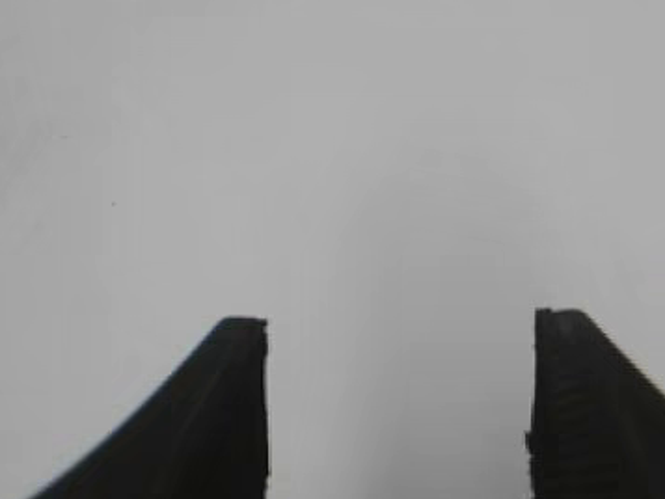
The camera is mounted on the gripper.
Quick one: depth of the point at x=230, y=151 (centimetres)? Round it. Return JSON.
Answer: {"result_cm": 44}
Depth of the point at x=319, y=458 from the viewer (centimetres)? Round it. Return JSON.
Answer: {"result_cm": 36}
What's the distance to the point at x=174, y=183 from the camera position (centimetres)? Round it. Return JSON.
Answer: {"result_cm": 43}
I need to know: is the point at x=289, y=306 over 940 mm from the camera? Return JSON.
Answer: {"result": false}
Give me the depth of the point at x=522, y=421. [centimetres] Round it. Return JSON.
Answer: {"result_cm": 36}
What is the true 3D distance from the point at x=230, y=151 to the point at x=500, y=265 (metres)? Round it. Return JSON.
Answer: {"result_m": 0.14}
